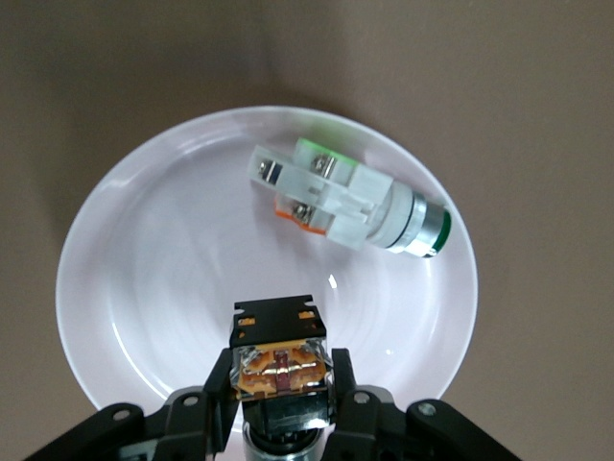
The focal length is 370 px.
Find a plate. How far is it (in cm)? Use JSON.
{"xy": [176, 239], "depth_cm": 16.4}
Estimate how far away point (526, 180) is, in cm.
17.6
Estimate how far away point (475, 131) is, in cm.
16.6
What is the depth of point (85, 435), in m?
0.098
